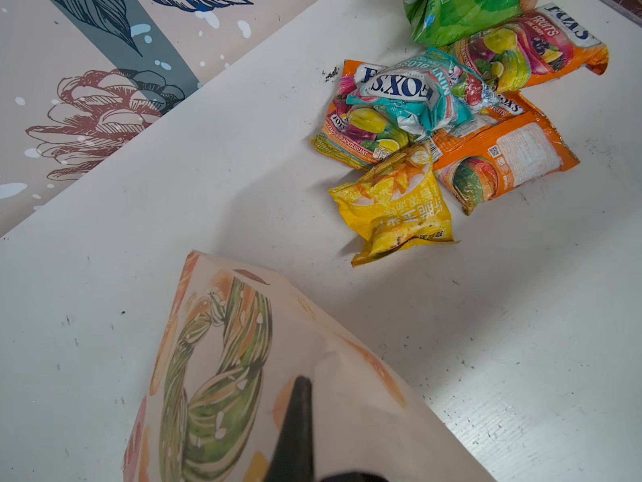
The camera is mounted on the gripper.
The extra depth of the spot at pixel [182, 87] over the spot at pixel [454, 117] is 152 mm.
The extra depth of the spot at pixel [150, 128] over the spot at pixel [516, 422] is 170 mm.
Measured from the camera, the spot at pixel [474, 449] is 291 mm away.
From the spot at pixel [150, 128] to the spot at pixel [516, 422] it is 637 mm.
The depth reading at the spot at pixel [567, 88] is 358 mm.
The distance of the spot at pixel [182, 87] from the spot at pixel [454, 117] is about 441 mm.
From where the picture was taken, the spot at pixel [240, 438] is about 118 mm away.
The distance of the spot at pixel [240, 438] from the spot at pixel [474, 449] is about 285 mm.
